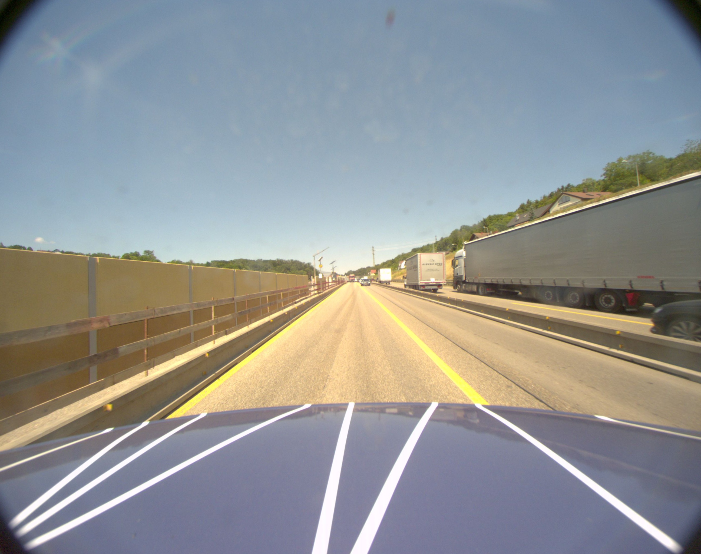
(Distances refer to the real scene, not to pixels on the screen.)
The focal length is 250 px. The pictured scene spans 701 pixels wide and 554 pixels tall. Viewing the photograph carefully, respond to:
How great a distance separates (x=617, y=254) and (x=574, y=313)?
2.59 metres

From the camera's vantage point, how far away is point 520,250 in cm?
1300

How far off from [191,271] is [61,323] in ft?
21.1

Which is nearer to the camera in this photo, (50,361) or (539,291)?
(50,361)

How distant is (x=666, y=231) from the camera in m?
6.92

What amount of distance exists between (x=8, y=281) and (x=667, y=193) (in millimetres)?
17915

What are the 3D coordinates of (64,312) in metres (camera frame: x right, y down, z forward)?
(-8.83, 1.00, 7.57)

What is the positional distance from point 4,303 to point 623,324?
11.9 metres

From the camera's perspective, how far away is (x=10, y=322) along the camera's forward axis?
6.38 meters

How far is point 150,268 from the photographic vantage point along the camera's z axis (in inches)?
428

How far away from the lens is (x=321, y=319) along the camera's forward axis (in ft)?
33.7

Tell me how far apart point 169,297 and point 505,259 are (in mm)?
17887

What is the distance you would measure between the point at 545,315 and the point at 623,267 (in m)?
2.67

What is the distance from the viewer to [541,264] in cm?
1153

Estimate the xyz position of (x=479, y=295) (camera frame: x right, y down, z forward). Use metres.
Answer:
(9.67, 1.20, 18.71)

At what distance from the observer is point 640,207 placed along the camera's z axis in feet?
24.6

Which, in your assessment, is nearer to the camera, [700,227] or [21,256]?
[700,227]

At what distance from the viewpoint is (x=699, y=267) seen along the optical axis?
627cm

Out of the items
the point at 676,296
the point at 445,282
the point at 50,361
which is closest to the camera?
the point at 676,296

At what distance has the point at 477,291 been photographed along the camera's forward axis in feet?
57.6

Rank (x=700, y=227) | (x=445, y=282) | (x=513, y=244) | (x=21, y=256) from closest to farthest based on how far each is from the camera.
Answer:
(x=700, y=227), (x=21, y=256), (x=513, y=244), (x=445, y=282)

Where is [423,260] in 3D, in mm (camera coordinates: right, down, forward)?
(5530, -1533, 19117)

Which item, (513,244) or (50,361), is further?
(513,244)
